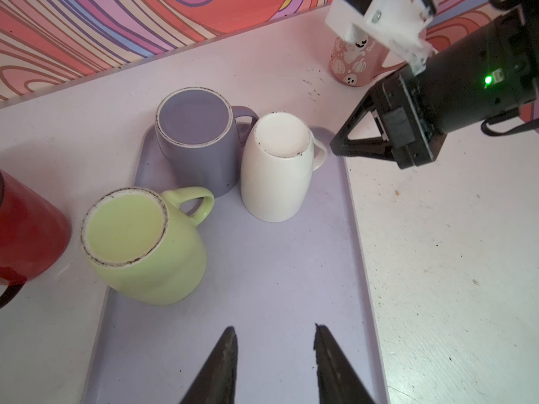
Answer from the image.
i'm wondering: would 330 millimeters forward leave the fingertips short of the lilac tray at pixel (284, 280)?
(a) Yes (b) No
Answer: (b) No
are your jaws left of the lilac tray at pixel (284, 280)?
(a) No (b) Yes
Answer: (b) Yes
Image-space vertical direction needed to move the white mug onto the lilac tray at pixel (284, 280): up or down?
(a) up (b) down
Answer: (b) down
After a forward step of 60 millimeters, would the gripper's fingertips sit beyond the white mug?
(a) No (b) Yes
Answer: (a) No
